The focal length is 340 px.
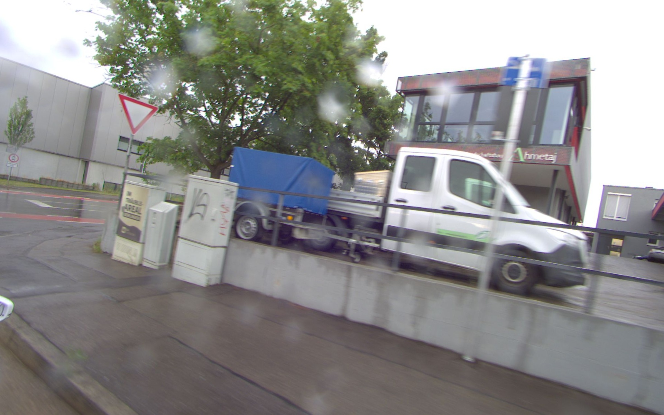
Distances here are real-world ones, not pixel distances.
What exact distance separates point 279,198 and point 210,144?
8.26 m

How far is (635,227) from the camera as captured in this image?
1400 inches

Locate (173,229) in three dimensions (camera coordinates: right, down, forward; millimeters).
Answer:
(-2767, 206, 5893)

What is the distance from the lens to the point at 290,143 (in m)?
13.3

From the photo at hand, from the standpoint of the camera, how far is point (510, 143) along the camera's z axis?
3.61m

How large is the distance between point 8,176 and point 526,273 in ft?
128

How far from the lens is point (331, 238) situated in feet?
20.0

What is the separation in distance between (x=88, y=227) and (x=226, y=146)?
5218 millimetres

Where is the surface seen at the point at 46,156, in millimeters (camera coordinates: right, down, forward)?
(-29366, -5944, 34873)

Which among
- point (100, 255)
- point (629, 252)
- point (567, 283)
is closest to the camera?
point (567, 283)

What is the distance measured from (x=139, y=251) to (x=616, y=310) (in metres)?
7.88

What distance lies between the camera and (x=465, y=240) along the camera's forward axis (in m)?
5.79

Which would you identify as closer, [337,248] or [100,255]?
[100,255]

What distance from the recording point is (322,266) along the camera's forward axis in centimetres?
460

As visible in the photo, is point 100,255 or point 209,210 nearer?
point 209,210

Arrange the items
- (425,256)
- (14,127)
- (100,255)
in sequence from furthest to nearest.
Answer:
(14,127), (100,255), (425,256)

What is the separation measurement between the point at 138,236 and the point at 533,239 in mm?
6568

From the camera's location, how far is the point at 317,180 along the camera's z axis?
19.9 feet

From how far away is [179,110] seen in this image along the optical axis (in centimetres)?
1089

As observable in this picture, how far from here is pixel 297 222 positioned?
574cm

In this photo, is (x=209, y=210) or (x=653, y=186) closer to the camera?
(x=209, y=210)

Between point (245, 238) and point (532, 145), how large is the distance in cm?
438

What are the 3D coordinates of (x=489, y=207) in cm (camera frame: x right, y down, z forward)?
(258, -15, 565)
